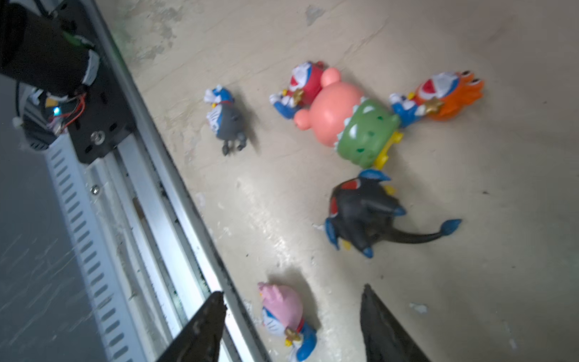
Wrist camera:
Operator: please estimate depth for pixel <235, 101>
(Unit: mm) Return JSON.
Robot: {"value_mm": 215}
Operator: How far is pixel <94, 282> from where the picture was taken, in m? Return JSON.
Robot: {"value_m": 0.237}
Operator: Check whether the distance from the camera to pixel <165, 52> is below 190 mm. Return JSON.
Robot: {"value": false}
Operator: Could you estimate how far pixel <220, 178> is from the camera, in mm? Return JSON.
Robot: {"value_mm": 212}
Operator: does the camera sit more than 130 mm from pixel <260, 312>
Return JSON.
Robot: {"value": true}
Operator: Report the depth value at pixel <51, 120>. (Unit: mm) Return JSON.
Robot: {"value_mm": 278}
